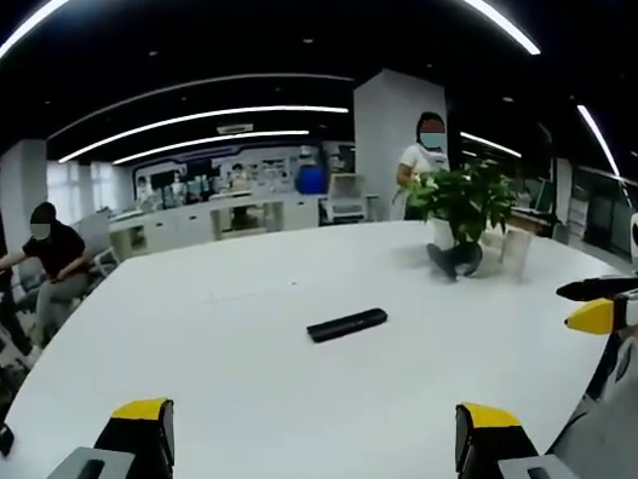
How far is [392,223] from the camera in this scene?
126.7 cm

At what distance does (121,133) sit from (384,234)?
4.735 metres

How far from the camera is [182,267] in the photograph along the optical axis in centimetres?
76.8

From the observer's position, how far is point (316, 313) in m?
0.479

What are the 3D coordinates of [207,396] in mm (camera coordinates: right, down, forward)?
(-152, 205, 273)

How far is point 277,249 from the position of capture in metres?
0.895

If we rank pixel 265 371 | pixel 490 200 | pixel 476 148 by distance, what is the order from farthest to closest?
1. pixel 476 148
2. pixel 490 200
3. pixel 265 371

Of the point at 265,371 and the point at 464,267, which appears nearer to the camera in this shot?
the point at 265,371

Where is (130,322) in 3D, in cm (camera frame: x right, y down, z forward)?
(-43.0, 17.0, 44.1)

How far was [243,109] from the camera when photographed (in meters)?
3.715

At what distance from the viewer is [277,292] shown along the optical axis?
576 millimetres

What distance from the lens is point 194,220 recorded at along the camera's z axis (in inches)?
94.26

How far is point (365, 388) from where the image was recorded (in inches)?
11.32

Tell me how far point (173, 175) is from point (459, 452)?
207.49 inches

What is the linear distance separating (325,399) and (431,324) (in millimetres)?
251

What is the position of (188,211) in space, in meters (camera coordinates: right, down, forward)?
(-1.322, -0.325, 2.365)

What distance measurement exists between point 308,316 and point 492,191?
0.608m

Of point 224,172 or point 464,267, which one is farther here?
point 224,172

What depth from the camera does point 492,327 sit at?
38.5 centimetres

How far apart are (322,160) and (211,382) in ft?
16.290

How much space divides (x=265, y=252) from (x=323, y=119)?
474.6 centimetres

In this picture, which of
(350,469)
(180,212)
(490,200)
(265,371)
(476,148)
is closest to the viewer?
(350,469)

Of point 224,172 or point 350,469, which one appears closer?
point 350,469
